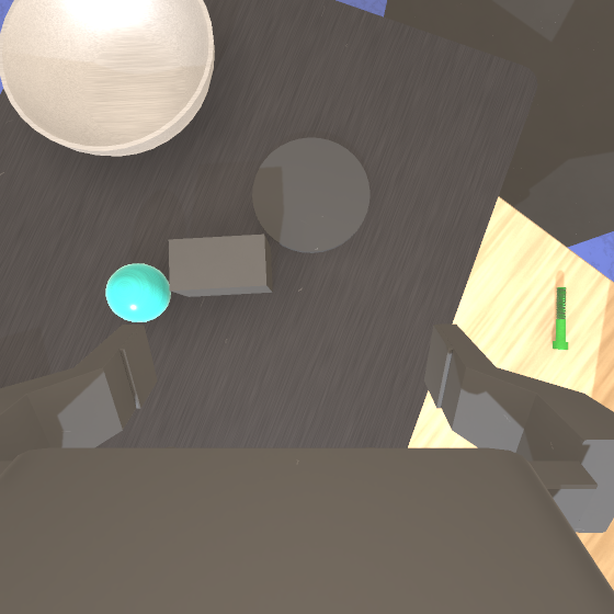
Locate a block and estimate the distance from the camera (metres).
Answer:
(220, 265), 0.228 metres

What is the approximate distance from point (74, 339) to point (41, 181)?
0.12m

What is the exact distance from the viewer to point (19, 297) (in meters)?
0.26

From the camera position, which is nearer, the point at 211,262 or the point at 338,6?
the point at 211,262

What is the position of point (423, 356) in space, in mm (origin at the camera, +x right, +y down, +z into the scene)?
(84, 36, 256)

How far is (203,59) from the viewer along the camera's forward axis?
25.6 cm

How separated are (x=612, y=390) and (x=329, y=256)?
0.22m

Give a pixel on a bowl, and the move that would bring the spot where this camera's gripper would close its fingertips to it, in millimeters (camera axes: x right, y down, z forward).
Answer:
(106, 70), offset (-147, -196, 157)

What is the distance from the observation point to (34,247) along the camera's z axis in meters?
0.27

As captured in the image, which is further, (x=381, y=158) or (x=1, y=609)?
(x=381, y=158)

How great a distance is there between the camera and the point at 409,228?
0.867 feet

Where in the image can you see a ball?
(138, 293)

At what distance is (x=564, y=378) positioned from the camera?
254mm

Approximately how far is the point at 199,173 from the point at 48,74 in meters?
0.13

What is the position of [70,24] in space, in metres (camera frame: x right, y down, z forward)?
(-0.172, -0.206, 0.261)

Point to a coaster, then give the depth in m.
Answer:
(310, 195), 0.263 m

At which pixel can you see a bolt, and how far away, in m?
[560,320], 0.250 m

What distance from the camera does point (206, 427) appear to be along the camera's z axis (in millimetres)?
255

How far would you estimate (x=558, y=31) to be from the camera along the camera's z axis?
46.5 centimetres

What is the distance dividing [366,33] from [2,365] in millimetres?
370

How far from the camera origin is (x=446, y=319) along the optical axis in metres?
0.26

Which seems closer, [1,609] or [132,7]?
[1,609]
